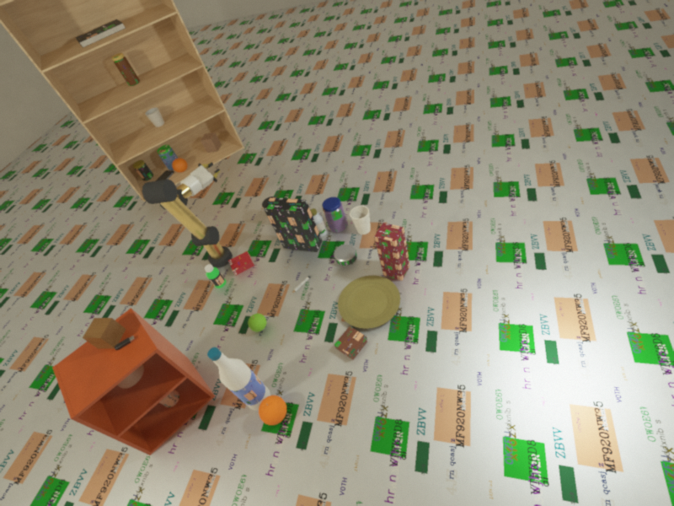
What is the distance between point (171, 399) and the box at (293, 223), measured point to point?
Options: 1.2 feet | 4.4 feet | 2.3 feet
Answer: 2.3 feet
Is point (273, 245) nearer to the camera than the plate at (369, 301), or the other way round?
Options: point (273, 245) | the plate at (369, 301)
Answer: the plate at (369, 301)
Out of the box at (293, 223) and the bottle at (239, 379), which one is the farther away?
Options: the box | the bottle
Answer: the box
